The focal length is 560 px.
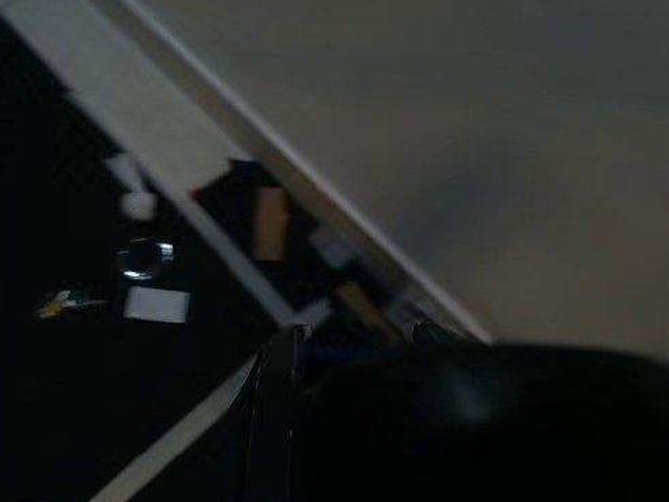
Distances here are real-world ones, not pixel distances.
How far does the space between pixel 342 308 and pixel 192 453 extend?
29.0 centimetres

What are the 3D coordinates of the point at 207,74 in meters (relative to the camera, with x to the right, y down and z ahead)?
(-0.197, -0.274, 0.870)

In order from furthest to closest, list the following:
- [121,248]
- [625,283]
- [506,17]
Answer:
1. [121,248]
2. [625,283]
3. [506,17]

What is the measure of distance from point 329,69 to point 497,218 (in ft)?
0.874

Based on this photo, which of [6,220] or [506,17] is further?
[6,220]

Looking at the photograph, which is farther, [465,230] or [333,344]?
[333,344]

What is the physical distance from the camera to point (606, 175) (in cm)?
51.0

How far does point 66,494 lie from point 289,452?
0.698m

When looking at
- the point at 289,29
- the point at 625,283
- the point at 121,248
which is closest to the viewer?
the point at 625,283

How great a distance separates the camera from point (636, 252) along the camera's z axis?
1.763 ft

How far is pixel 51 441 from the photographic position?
0.679m

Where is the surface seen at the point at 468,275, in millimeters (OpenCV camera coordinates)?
(174, 32, 734)

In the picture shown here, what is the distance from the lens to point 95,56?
940 mm

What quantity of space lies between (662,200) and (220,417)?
566 millimetres

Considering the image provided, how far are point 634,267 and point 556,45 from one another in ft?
0.753

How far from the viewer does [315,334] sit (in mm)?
815

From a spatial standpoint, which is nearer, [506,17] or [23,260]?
[506,17]

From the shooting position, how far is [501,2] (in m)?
0.479

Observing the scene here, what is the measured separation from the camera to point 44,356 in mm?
718

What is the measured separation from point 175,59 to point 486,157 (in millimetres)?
555

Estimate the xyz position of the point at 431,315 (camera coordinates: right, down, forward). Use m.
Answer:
(0.139, 0.092, 0.808)

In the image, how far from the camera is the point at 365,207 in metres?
0.799

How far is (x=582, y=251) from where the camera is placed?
583 mm
